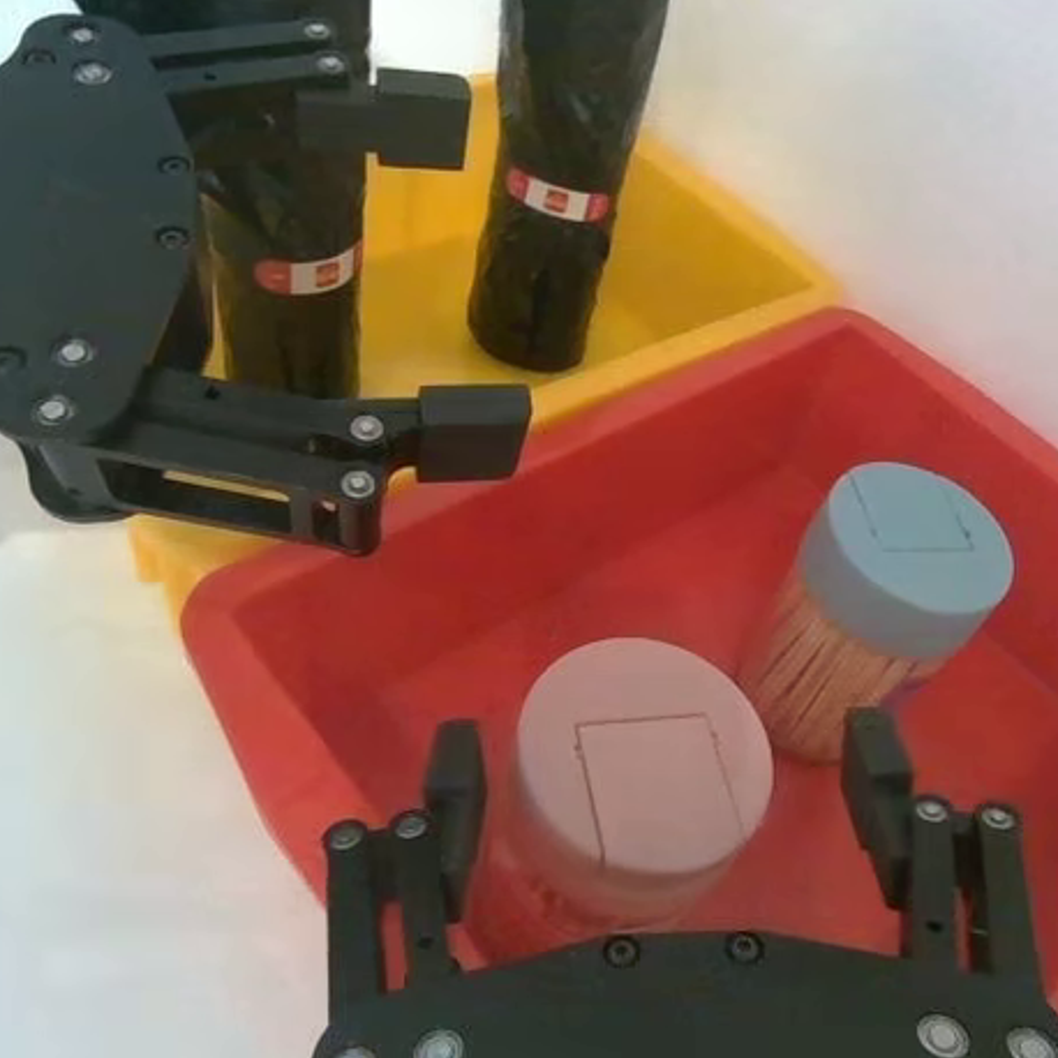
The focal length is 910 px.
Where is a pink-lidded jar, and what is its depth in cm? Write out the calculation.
Pixel: (641, 754)
Edge pixels: (512, 783), (742, 842)
Span in the image = √((742 - 512)² + (842 - 783)²) = 237 px
Physical span ≈ 4.2 cm
Depth = focal length × physical span / span in the image = 910 × 4.2 / 237 = 16.1 cm
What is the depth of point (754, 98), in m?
0.344
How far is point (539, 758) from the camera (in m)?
0.161
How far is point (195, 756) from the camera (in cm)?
23.2
